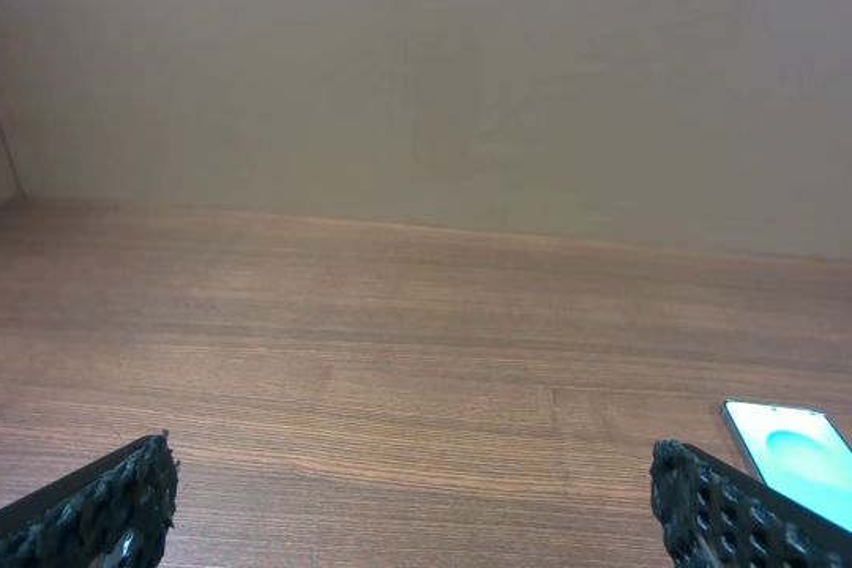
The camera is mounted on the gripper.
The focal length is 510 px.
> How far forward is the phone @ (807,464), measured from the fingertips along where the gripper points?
16.7 centimeters.
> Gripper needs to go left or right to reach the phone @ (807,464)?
Right.
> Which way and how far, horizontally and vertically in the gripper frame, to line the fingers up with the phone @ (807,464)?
24.2 centimeters right; 17.0 centimeters down.
